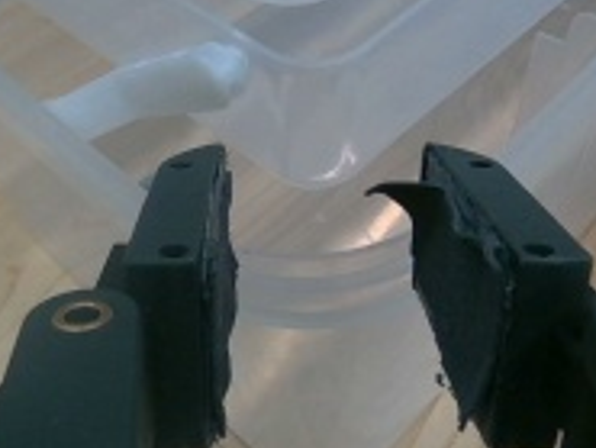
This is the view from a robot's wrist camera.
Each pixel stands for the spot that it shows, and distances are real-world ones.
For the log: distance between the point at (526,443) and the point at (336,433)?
9.3 cm.

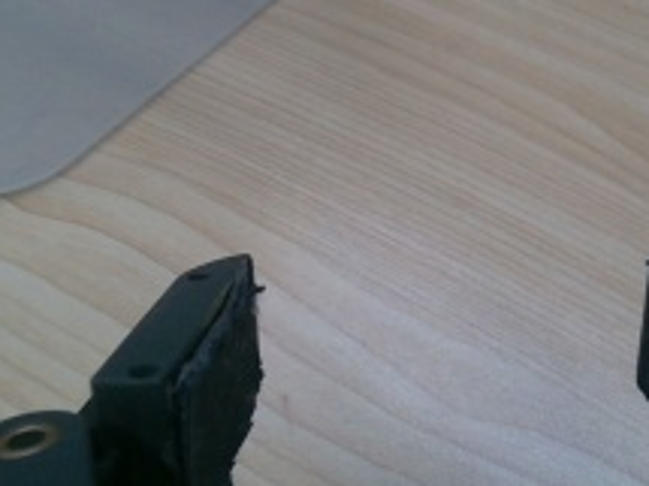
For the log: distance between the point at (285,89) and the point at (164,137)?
4.2 cm.

